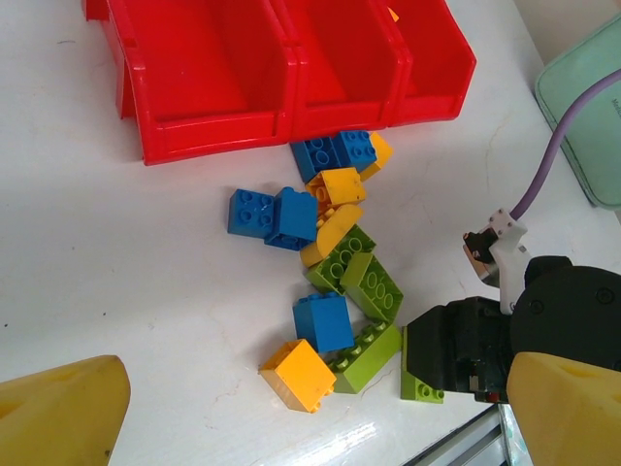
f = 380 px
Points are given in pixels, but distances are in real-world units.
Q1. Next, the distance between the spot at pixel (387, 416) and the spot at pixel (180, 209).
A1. Around 240 mm

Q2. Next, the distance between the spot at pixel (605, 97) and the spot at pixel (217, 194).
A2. Around 591 mm

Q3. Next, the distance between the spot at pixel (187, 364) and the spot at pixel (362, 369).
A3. Around 127 mm

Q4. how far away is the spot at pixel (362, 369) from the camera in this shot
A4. Around 287 mm

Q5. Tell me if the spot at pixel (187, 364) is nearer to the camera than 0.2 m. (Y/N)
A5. N

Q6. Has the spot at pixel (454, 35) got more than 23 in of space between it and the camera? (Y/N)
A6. N

